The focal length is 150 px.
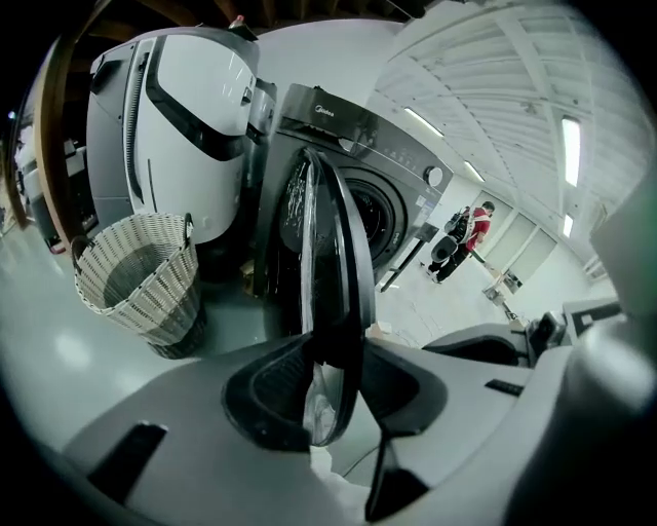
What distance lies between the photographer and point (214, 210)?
1.737 feet

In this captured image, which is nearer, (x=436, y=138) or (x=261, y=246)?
(x=261, y=246)

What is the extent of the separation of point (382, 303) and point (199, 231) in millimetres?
1653

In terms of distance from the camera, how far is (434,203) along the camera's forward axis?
50.5 cm

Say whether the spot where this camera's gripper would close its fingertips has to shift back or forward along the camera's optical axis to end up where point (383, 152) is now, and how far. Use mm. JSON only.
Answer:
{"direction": "forward", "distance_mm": 255}

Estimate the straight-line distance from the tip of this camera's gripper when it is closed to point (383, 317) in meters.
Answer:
1.532

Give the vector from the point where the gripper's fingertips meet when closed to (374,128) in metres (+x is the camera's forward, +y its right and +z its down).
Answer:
(0.212, 0.105, -0.400)

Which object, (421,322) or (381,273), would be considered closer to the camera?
(381,273)

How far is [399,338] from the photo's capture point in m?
1.320

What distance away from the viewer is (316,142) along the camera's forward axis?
33.6 centimetres

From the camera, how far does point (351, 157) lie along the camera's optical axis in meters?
0.369

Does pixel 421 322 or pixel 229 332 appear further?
pixel 421 322

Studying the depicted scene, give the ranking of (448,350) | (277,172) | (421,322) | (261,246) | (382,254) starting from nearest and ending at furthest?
1. (448,350)
2. (277,172)
3. (261,246)
4. (382,254)
5. (421,322)

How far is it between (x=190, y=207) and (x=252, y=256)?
0.503m

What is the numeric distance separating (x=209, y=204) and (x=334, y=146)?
0.512 meters

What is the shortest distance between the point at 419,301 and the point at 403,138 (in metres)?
2.015

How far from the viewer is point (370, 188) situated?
441mm

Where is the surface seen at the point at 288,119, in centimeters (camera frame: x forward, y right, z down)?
(29.3, -10.2, -34.9)

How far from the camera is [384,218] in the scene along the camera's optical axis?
530 mm

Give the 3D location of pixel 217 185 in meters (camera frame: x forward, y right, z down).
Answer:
(0.486, -0.441, -0.297)

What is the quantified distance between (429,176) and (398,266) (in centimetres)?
112.6

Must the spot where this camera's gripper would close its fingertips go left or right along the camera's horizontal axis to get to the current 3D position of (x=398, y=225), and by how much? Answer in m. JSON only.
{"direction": "right", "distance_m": 0.249}

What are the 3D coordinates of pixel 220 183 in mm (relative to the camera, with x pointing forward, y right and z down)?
(500, -439, -312)

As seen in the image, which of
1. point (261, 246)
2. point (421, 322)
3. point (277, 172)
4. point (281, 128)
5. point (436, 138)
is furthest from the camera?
point (436, 138)

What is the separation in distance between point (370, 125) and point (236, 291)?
88.1 cm

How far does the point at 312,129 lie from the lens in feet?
1.037

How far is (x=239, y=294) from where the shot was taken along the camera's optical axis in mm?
724
